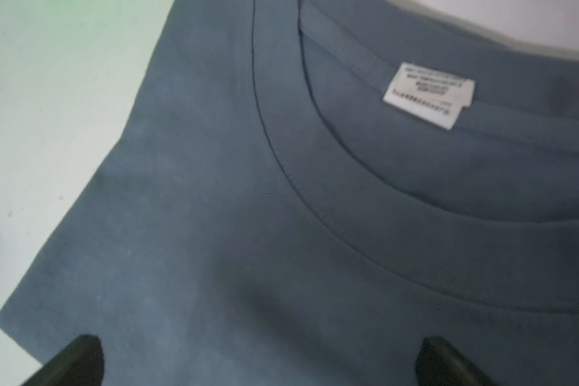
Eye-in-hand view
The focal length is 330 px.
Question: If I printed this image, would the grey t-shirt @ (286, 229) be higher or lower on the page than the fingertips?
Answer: The grey t-shirt @ (286, 229) is higher in the image.

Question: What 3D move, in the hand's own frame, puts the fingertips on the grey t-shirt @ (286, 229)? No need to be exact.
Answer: To get to the grey t-shirt @ (286, 229): 1 cm to the right, 0 cm up and 5 cm forward.

